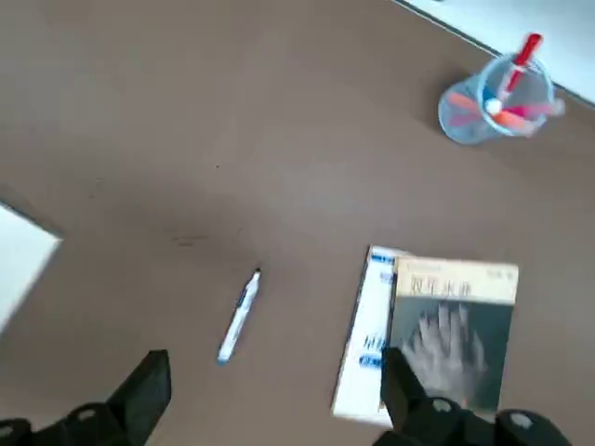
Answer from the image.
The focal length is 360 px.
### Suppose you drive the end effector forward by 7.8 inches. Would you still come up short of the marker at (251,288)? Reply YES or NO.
YES

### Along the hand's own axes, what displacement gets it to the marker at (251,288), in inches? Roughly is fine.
left by 2 inches, down by 3 inches, forward by 13 inches

